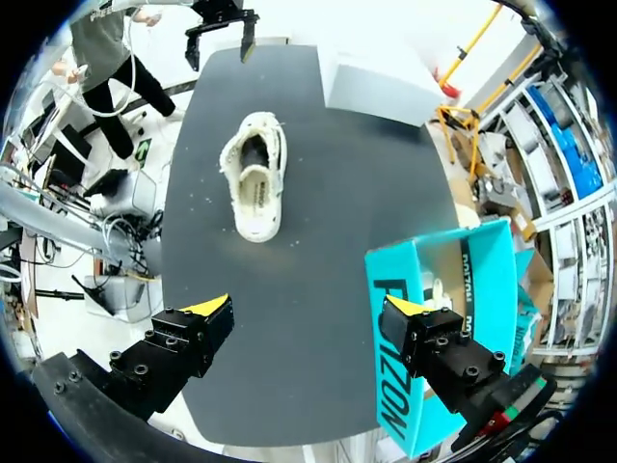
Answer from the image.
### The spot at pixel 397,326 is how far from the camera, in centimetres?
I'd say 8.4 cm.

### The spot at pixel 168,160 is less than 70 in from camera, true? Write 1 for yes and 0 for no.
1

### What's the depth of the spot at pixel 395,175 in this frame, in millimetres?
It's 425 mm away.

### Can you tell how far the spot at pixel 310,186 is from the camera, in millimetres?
I'd estimate 387 mm.

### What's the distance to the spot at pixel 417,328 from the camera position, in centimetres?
Roughly 6.8 cm from the viewpoint.

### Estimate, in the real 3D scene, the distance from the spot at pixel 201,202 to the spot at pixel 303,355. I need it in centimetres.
~34.0 cm

